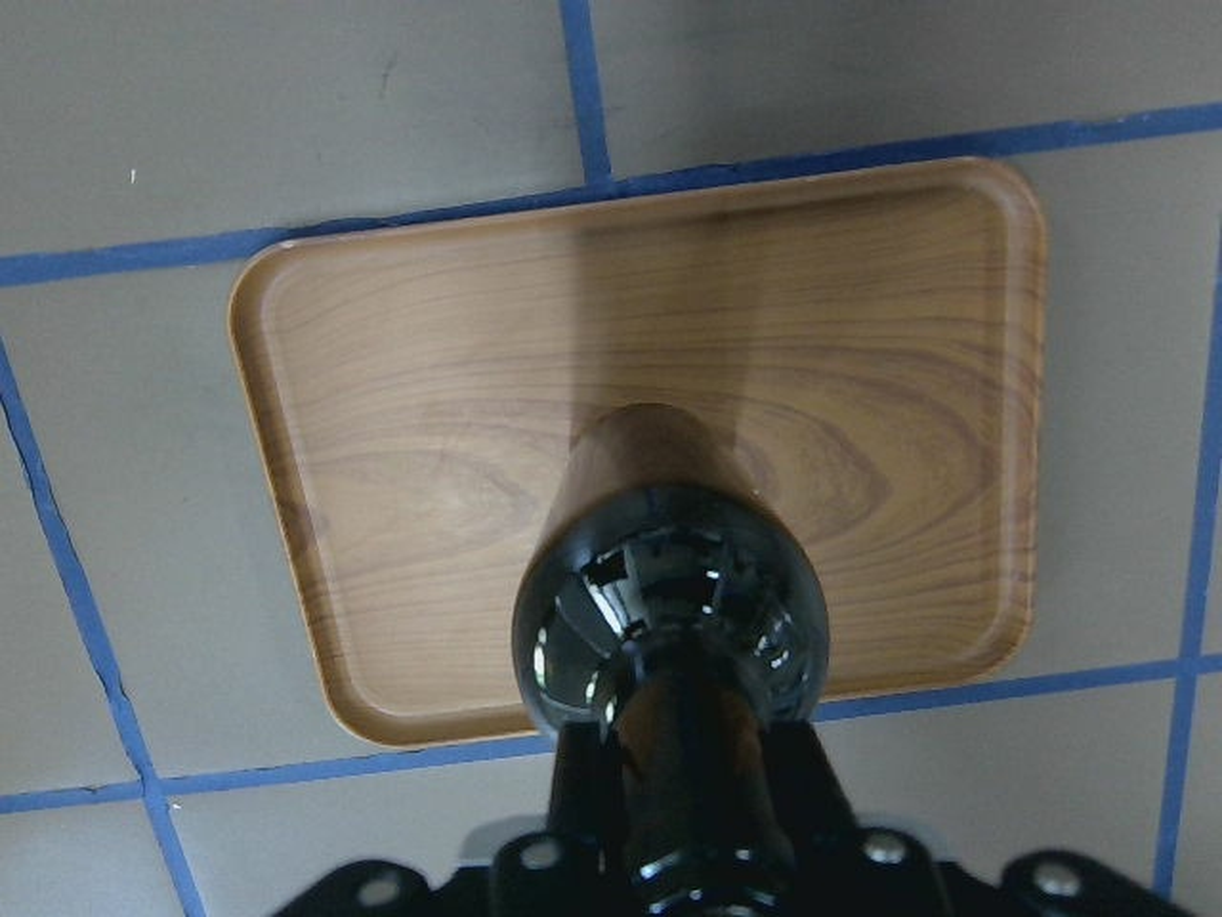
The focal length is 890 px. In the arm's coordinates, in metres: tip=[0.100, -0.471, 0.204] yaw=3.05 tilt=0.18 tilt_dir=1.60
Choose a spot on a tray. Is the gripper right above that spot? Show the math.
Tray: at (846, 323)
Where the gripper would land: (637, 453)
Offset right in the picture ≈ 0.084 m
Offset up in the picture ≈ 0.052 m
Picture right, in the arm's axes = (cos(yaw), sin(yaw)) = (cos(3.05), sin(3.05)) = (-0.996, 0.091)
Picture up, in the arm's axes = (-sin(yaw), cos(yaw)) = (-0.091, -0.996)
Move = offset right × picture right + offset up × picture up = 0.084 × (-0.996, 0.091) + 0.052 × (-0.091, -0.996) = (-0.088, -0.044) m
New position = tip + move = (0.100, -0.471) + (-0.088, -0.044) = (0.012, -0.515) m
Length of the move = √((-0.088)² + (-0.044)²) = 0.098 m
Lined up (within 0.02 m)? 0.098 ≥ 0.02, so no
